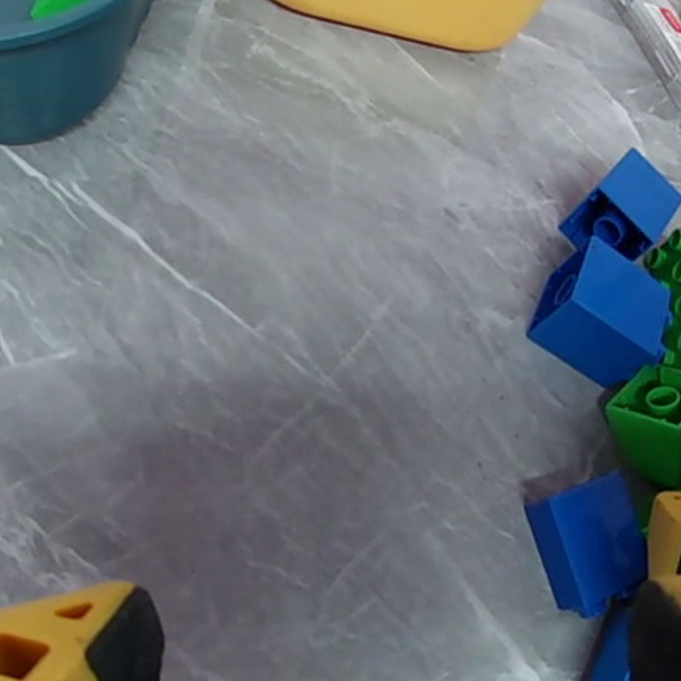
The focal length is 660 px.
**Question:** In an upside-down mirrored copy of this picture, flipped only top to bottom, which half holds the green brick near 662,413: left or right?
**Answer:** right

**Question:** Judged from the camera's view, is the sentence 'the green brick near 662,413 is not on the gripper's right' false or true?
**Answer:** false

